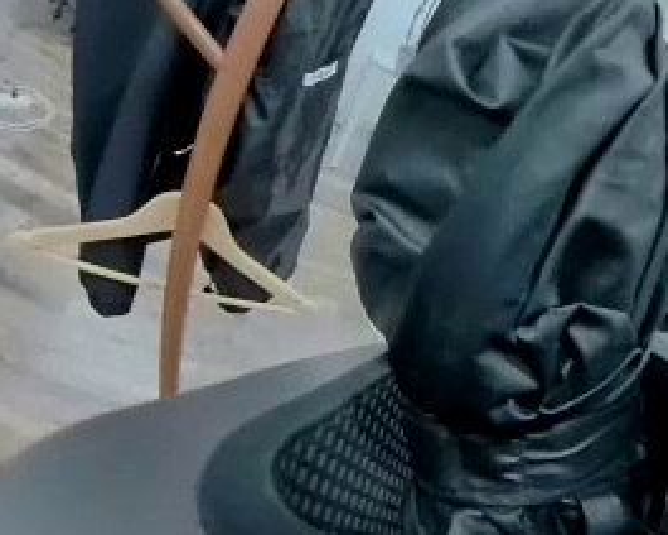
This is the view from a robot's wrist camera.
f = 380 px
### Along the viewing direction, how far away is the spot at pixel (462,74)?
7.9 centimeters.

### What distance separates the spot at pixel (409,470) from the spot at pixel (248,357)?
130.6 centimeters.

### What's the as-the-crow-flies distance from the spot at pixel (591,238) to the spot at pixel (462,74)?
5.0 centimeters.

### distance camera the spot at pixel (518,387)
8.4 centimeters.

